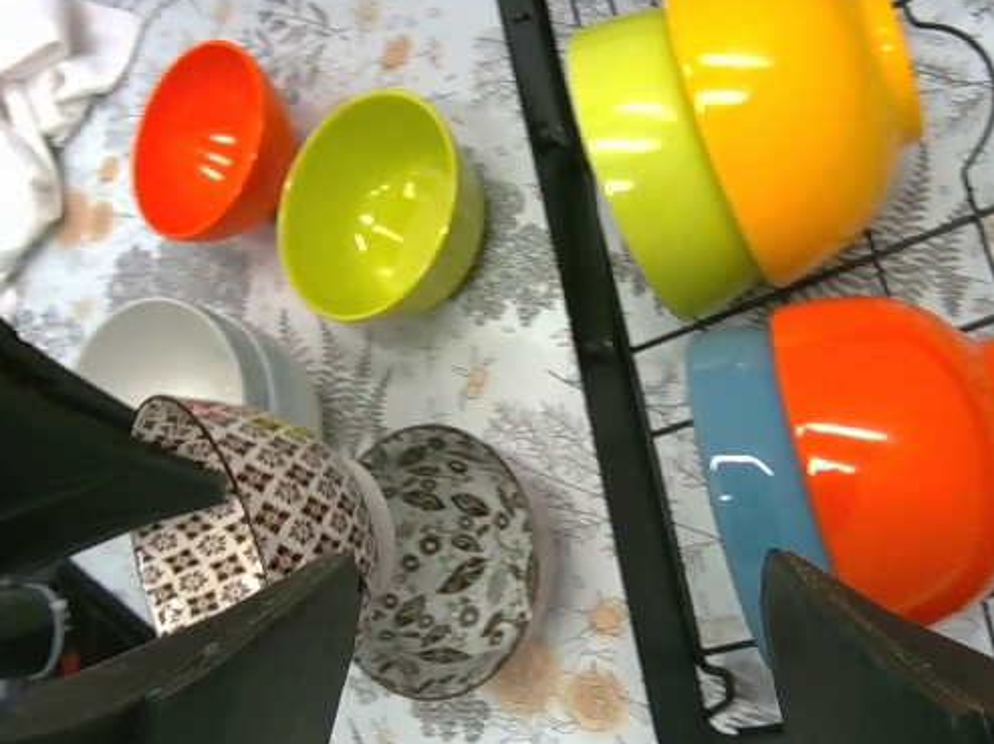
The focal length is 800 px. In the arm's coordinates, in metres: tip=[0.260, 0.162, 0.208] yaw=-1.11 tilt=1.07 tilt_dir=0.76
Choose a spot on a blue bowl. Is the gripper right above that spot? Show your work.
Blue bowl: at (763, 511)
Where the gripper would land: (791, 566)
Error right in the image ≈ 0.019 m, after correcting for the viewing angle (in raw pixels, the point is left of the landing spot)
Error up in the image ≈ 0.015 m
Image right, in the arm's axes = (cos(yaw), sin(yaw)) = (cos(-1.11), sin(-1.11)) = (0.445, -0.896)
Image up, in the arm's axes = (-sin(yaw), cos(yaw)) = (0.896, 0.445)
Move = error right · image right + error up · image up = 0.019 · (0.445, -0.896) + 0.015 · (0.896, 0.445) = (0.022, -0.010) m
New position = tip + move = (0.260, 0.162) + (0.022, -0.010) = (0.282, 0.152) m
Distance to move = √(0.022² + (-0.010)²) = 0.024 m
Lined up (within 0.02 m)? 0.024 ≥ 0.02, so no
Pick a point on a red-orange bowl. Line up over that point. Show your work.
Red-orange bowl: at (216, 138)
Where the gripper would land: (791, 566)
Error right in the image ≈ -0.320 m
Error up in the image ≈ 0.249 m
Image right, in the arm's axes = (cos(yaw), sin(yaw)) = (cos(-1.11), sin(-1.11)) = (0.445, -0.896)
Image up, in the arm's axes = (-sin(yaw), cos(yaw)) = (0.896, 0.445)
Move = error right · image right + error up · image up = -0.320 · (0.445, -0.896) + 0.249 · (0.896, 0.445) = (0.081, 0.398) m
New position = tip + move = (0.260, 0.162) + (0.081, 0.398) = (0.341, 0.560) m
Distance to move = √(0.081² + 0.398²) = 0.406 m
Lined up to begin with (within 0.02 m)? 0.406 ≥ 0.02, so no
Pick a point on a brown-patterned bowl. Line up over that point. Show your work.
Brown-patterned bowl: at (293, 509)
Where the gripper would land: (791, 566)
Error right in the image ≈ -0.119 m
Error up in the image ≈ 0.018 m
Image right, in the arm's axes = (cos(yaw), sin(yaw)) = (cos(-1.11), sin(-1.11)) = (0.445, -0.896)
Image up, in the arm's axes = (-sin(yaw), cos(yaw)) = (0.896, 0.445)
Move = error right · image right + error up · image up = -0.119 · (0.445, -0.896) + 0.018 · (0.896, 0.445) = (-0.037, 0.115) m
New position = tip + move = (0.260, 0.162) + (-0.037, 0.115) = (0.223, 0.277) m
Distance to move = √((-0.037)² + 0.115²) = 0.121 m
Lined up to begin with (within 0.02 m)? 0.121 ≥ 0.02, so no
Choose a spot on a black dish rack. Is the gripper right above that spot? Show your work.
Black dish rack: at (678, 666)
Where the gripper would land: (791, 566)
Error right in the image ≈ -0.030 m
Error up in the image ≈ -0.035 m
Image right, in the arm's axes = (cos(yaw), sin(yaw)) = (cos(-1.11), sin(-1.11)) = (0.445, -0.896)
Image up, in the arm's axes = (-sin(yaw), cos(yaw)) = (0.896, 0.445)
Move = error right · image right + error up · image up = -0.030 · (0.445, -0.896) + (-0.035) · (0.896, 0.445) = (-0.045, 0.011) m
New position = tip + move = (0.260, 0.162) + (-0.045, 0.011) = (0.215, 0.173) m
Distance to move = √((-0.045)² + 0.011²) = 0.046 m
Lined up (within 0.02 m)? 0.046 ≥ 0.02, so no
